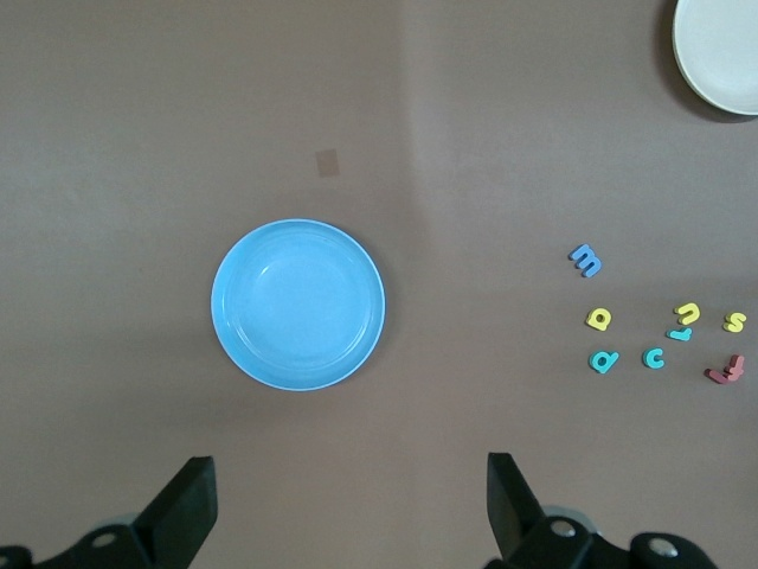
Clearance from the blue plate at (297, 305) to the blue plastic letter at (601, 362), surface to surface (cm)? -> ~26 cm
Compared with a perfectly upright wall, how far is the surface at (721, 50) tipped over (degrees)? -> ~90 degrees
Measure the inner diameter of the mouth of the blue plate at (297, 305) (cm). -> ~19 cm
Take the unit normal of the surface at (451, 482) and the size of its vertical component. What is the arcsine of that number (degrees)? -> ~90 degrees
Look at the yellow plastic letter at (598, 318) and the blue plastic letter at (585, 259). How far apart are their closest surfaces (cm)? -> ~4 cm
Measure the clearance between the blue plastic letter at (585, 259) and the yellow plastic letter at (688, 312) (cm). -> ~11 cm
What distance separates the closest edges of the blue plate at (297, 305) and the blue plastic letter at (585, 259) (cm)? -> ~23 cm
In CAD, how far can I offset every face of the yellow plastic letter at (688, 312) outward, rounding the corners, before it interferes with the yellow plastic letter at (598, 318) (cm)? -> ~8 cm
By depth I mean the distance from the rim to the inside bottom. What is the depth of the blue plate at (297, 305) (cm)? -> ~2 cm
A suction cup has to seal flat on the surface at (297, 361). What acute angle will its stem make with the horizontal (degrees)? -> ~77 degrees
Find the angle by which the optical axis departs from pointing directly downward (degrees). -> ~5 degrees
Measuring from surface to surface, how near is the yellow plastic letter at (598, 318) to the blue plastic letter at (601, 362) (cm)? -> ~3 cm
